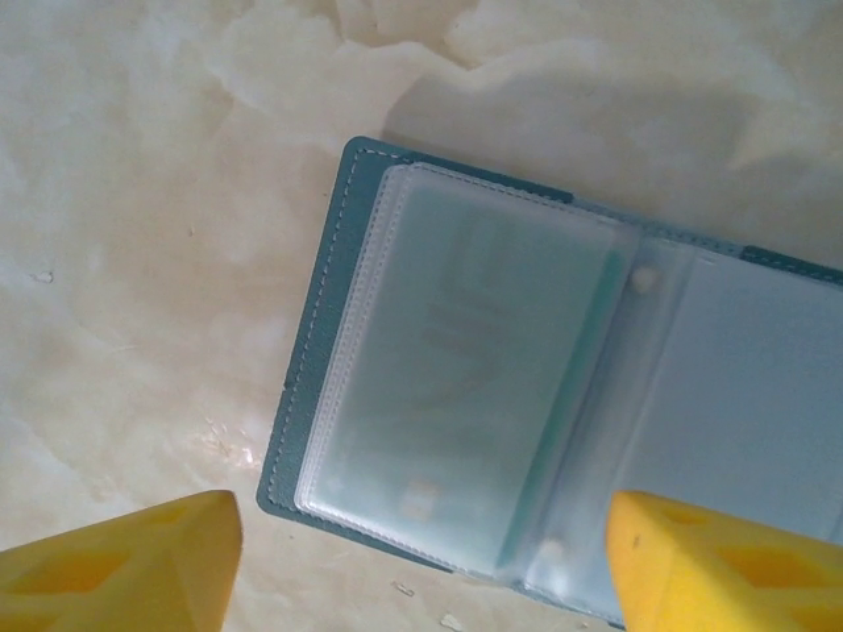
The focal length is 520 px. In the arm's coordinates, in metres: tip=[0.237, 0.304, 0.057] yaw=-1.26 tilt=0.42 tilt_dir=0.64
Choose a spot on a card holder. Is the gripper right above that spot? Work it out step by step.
Card holder: at (528, 395)
Going straight down, the gripper lands at: (445, 452)
Offset right in the picture ≈ 0.021 m
Offset up in the picture ≈ 0.015 m
Picture right, in the arm's axes = (cos(yaw), sin(yaw)) = (cos(-1.26), sin(-1.26)) = (0.306, -0.952)
Picture up, in the arm's axes = (-sin(yaw), cos(yaw)) = (0.952, 0.306)
Move = offset right × picture right + offset up × picture up = 0.021 × (0.306, -0.952) + 0.015 × (0.952, 0.306) = (0.021, -0.015) m
New position = tip + move = (0.237, 0.304) + (0.021, -0.015) = (0.258, 0.289) m
Length of the move = √(0.021² + (-0.015)²) = 0.026 m
Lined up (within 0.02 m)? 0.026 ≥ 0.02, so no
